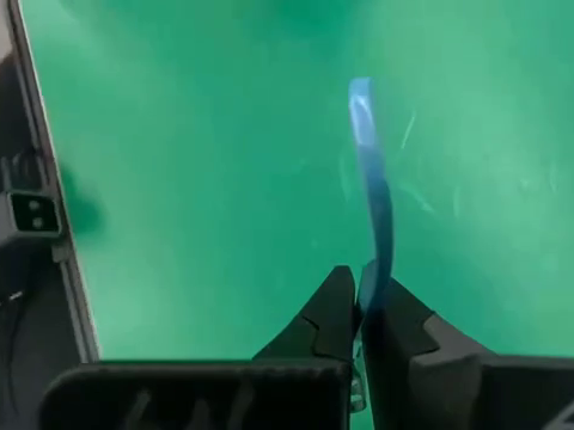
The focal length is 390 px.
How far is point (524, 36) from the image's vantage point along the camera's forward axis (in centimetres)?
26.3

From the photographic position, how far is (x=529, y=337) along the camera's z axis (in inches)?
9.65

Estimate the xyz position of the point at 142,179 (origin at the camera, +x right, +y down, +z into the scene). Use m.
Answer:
(-0.135, -0.033, 0.378)

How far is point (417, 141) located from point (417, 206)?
0.159 feet

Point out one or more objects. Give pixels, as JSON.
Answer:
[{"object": "blue fork handle", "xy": [372, 179]}]

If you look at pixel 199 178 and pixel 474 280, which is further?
pixel 199 178

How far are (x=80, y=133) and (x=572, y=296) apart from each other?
0.456 metres

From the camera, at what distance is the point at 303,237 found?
312mm

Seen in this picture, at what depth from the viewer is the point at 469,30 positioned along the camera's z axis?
0.912ft

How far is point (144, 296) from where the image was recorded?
0.365 metres

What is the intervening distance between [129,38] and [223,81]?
0.413 feet

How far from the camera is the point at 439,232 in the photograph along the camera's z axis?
273 millimetres

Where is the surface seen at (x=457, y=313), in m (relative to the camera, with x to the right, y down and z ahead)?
(0.119, 0.069, 0.263)

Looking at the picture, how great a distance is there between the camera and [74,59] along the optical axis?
1.410ft

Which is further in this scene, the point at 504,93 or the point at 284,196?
the point at 284,196

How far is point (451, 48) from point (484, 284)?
0.575 feet

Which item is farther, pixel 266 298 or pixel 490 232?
pixel 266 298

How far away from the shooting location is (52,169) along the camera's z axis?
0.421 m
